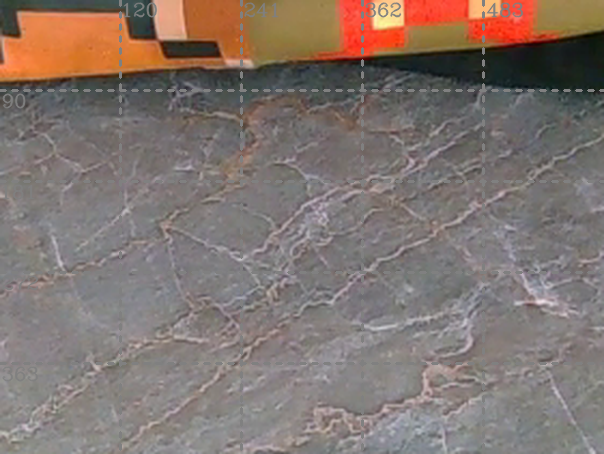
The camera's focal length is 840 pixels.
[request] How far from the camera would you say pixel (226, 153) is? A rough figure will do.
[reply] Pixel (226, 153) is at a depth of 21 cm.
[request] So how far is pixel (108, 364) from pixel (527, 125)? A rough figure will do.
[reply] The straight-line distance between pixel (108, 364) and pixel (527, 125) is 11 cm.
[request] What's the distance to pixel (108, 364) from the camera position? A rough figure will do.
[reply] The camera is separated from pixel (108, 364) by 17 cm.
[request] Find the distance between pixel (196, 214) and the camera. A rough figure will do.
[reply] From the viewpoint of this photo, pixel (196, 214) is 20 cm away.
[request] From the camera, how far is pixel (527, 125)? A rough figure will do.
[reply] Looking through the camera, pixel (527, 125) is about 21 cm away.
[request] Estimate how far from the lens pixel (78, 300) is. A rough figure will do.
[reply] The distance from the camera to pixel (78, 300) is 18 cm.
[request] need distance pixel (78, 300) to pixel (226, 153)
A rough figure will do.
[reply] The straight-line distance between pixel (78, 300) and pixel (226, 153) is 5 cm.
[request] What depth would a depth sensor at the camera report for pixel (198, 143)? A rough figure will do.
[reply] The depth of pixel (198, 143) is 21 cm.
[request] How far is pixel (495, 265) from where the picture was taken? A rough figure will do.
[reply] From where the picture was taken, pixel (495, 265) is about 18 cm away.
